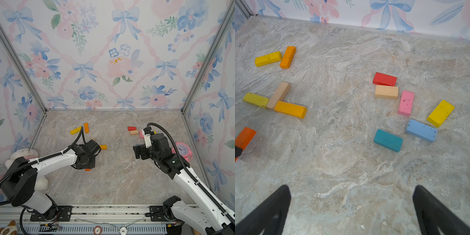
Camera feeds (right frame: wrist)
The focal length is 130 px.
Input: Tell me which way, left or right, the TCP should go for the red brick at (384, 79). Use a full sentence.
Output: Aligning the TCP with the red brick at (384, 79) requires a shift to the right.
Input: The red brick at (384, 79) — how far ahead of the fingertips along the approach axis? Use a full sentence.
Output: Looking down the gripper's axis, the fingertips are behind the red brick at (384, 79) by 31.6 centimetres.
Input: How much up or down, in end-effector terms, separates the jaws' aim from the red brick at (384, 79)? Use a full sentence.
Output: In tool coordinates, the vertical delta from the gripper's pointing axis to the red brick at (384, 79) is 1.3 centimetres up.
